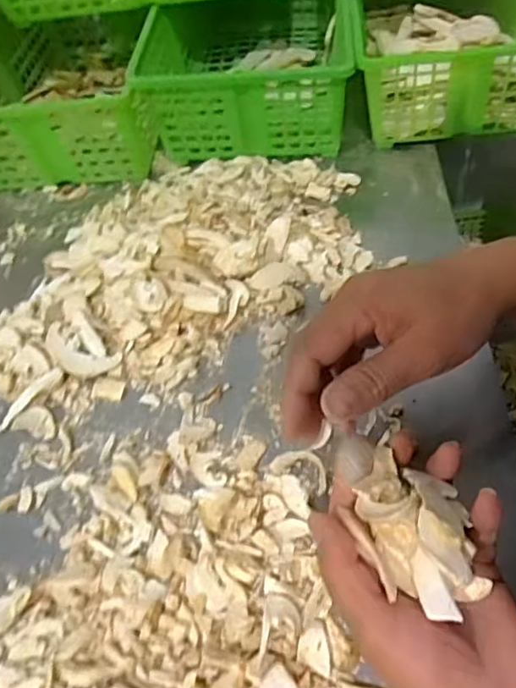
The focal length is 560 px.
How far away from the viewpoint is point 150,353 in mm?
459

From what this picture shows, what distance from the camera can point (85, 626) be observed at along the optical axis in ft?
1.147

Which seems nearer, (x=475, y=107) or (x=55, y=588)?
(x=55, y=588)

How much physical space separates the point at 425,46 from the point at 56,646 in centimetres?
60.0

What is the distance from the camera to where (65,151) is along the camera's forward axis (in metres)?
0.579

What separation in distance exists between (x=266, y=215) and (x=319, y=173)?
8.4cm

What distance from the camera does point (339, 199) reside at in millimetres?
543

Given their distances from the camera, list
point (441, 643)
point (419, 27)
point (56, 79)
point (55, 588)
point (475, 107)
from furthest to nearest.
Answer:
point (56, 79)
point (419, 27)
point (475, 107)
point (55, 588)
point (441, 643)

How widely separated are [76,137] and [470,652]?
0.544 metres

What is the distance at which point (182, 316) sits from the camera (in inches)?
18.04

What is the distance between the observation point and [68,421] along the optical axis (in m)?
0.442

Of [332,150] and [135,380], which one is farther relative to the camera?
[332,150]

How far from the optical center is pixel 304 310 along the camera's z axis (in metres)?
0.462

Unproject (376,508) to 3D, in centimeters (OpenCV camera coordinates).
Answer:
(6.1, 8.4, 28.8)

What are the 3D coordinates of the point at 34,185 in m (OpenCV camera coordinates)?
(-0.239, -0.173, 0.624)

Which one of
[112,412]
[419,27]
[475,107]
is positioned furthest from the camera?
[419,27]

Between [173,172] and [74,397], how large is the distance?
26.8 centimetres

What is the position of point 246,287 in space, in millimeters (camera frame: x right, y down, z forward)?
(-8, -48, 464)

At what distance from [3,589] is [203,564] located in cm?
12.7

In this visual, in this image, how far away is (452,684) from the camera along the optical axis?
0.831 ft

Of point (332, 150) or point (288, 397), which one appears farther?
point (332, 150)

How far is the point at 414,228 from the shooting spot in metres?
0.529

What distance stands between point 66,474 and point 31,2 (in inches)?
20.36
